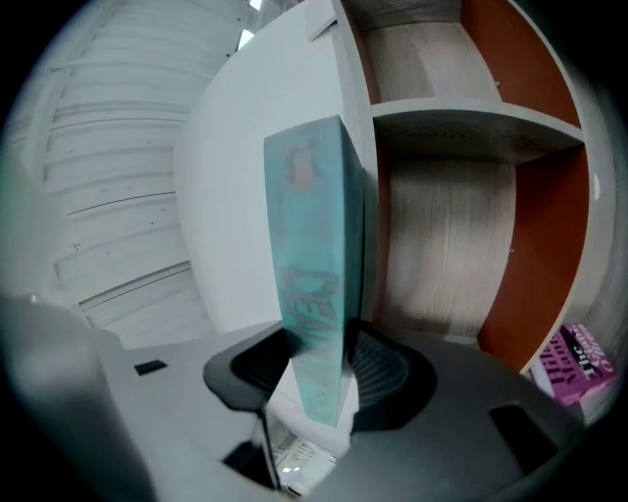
Seen from the camera, the spot at pixel (388, 315) lies at a depth of 0.260 m.
The z-distance from the camera to the spot at pixel (411, 183) is 0.185 m.
Of the spot at pixel (332, 342) and the spot at pixel (449, 227), nearest the camera position is the spot at pixel (332, 342).
From the lens, the spot at pixel (337, 323) is about 0.074 m away.
